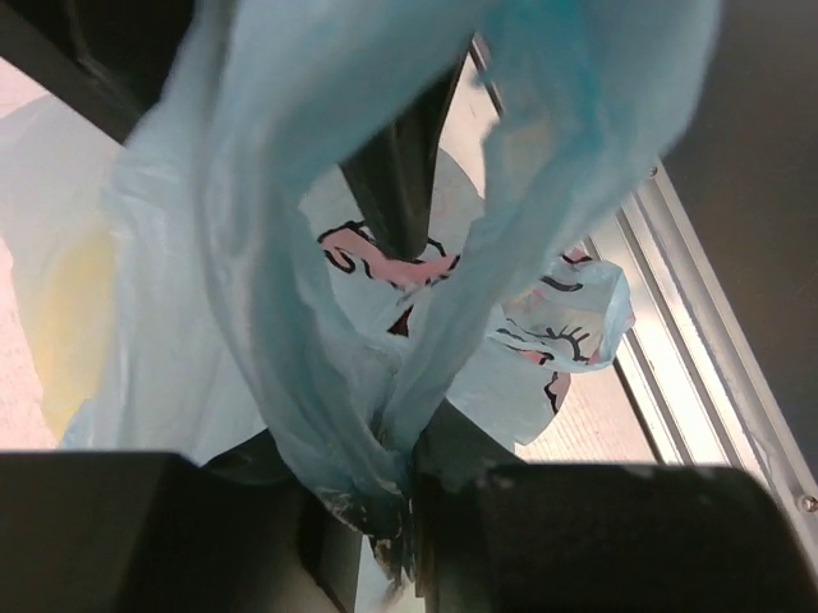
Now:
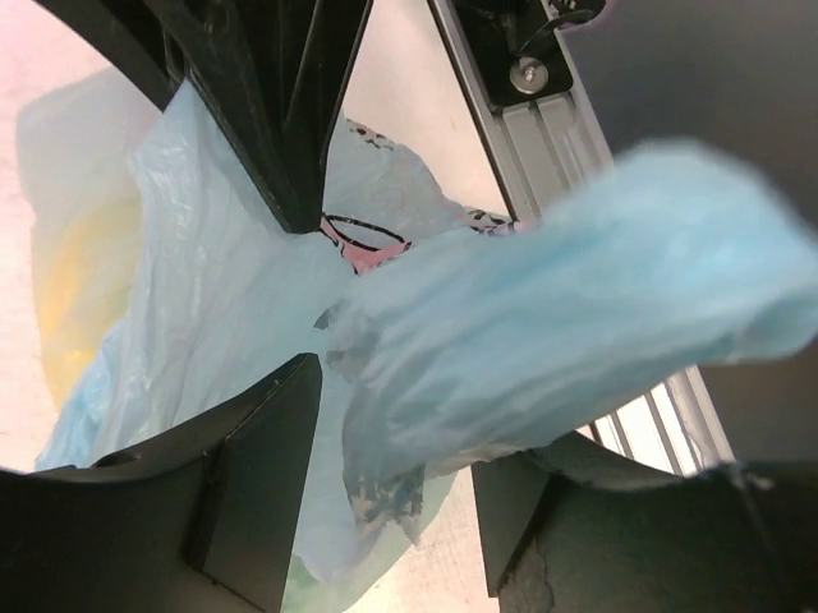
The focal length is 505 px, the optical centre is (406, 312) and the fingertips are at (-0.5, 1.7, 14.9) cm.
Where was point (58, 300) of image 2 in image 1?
[53, 345]
